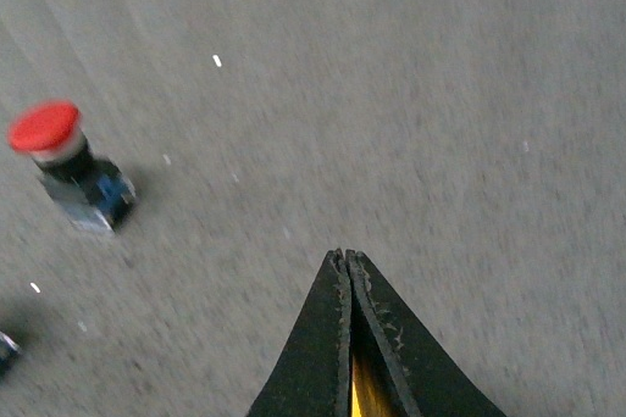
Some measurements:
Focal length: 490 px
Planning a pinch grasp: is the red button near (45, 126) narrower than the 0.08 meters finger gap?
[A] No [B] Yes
B

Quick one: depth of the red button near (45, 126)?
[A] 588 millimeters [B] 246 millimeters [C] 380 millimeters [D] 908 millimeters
B

